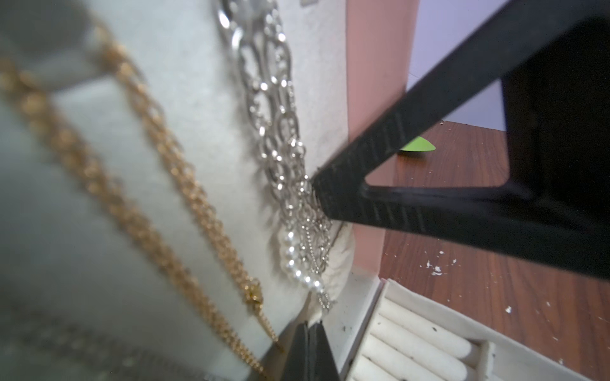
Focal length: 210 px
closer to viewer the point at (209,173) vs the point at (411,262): the point at (209,173)
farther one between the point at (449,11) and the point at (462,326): the point at (449,11)
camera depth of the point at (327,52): 7 cm
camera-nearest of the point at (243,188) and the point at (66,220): the point at (66,220)
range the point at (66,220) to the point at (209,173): 3 cm
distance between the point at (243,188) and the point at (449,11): 57 cm
